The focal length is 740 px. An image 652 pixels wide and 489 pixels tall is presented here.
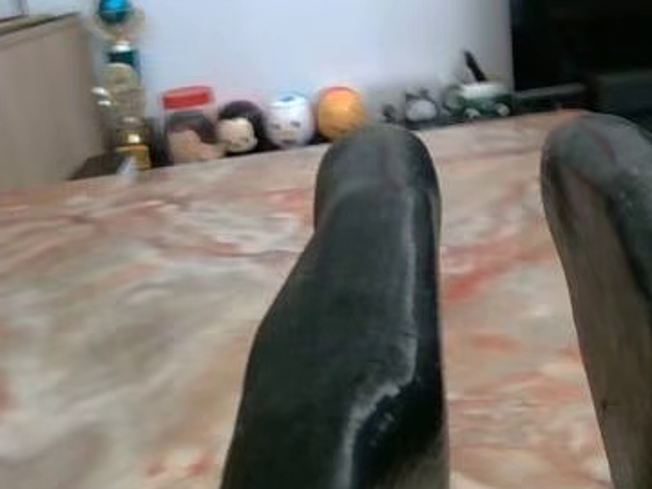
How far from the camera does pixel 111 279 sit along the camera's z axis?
622mm

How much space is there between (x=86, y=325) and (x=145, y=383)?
0.364ft

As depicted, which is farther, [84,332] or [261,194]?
[261,194]

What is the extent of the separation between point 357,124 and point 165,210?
833 millimetres

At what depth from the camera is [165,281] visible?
1.983 feet

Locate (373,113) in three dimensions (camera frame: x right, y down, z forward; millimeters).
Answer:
(110, -298, 1647)

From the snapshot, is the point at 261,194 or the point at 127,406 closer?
the point at 127,406

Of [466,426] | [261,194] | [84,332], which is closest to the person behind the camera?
[466,426]

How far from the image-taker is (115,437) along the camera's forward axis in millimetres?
415

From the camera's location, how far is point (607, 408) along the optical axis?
0.081m

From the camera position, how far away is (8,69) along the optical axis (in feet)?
3.724

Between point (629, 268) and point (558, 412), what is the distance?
0.326m

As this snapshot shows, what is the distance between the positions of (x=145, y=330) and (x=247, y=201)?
264 millimetres

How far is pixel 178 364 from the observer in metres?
0.476

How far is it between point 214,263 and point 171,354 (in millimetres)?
140

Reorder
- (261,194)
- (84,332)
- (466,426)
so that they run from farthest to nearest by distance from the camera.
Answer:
(261,194), (84,332), (466,426)

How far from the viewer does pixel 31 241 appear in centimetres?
75.1

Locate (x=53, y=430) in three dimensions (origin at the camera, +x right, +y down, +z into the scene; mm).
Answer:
(-149, 102, 433)

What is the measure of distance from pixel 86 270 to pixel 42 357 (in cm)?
14.7

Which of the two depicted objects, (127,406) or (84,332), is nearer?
(127,406)

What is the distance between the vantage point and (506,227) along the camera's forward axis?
23.54 inches

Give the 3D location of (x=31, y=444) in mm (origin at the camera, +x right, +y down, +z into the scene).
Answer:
(-157, 107, 423)

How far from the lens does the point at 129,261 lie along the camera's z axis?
65.5cm
